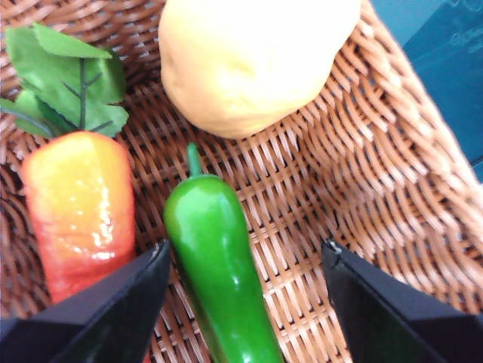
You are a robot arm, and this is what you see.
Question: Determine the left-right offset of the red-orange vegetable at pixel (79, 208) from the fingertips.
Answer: I'd say 6.0 cm left.

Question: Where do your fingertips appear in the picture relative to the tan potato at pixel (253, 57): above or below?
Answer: The fingertips appear below the tan potato at pixel (253, 57) in the picture.

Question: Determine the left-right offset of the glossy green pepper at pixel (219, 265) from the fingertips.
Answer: I'd say 1.0 cm left.

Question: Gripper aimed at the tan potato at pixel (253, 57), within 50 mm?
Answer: No.

